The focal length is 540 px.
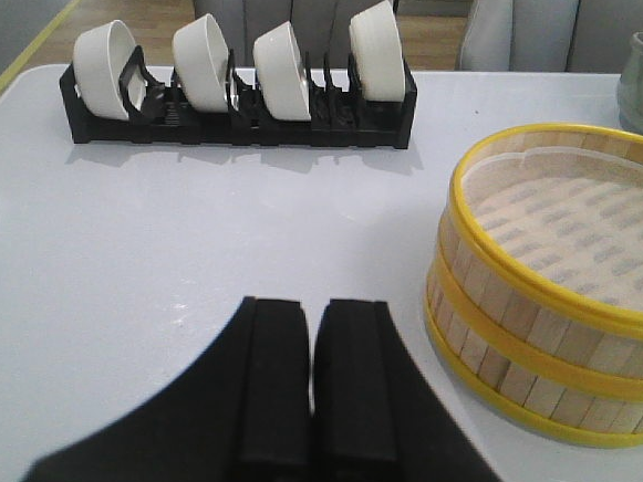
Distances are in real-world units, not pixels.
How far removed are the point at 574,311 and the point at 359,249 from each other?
0.779 ft

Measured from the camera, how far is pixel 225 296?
468mm

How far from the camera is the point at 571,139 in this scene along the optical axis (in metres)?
0.465

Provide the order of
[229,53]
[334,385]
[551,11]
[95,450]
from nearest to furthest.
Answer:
1. [95,450]
2. [334,385]
3. [229,53]
4. [551,11]

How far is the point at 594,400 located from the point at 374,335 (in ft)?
1.020

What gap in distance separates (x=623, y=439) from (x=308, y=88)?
511 mm

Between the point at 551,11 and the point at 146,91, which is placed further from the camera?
the point at 551,11

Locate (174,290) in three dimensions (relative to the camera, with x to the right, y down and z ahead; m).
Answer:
(-0.127, 0.042, 0.471)

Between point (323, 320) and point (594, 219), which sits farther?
point (594, 219)

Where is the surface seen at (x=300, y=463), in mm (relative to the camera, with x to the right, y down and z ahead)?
(-3, 29, 73)

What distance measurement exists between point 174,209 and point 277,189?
11.2 centimetres

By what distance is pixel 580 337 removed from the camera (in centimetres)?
32.5

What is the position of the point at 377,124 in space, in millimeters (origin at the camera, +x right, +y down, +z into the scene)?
(69, -144, 662)

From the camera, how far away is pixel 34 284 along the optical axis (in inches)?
18.36

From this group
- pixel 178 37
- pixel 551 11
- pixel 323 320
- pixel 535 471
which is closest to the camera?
pixel 323 320

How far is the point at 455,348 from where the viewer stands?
41.6cm

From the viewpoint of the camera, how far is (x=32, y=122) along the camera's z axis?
0.664 m

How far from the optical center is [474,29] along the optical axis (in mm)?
922

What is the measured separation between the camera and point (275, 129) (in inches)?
25.28

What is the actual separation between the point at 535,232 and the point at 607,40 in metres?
0.779

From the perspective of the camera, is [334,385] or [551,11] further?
[551,11]

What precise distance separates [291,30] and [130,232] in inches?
11.69

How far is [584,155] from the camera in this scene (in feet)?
1.539
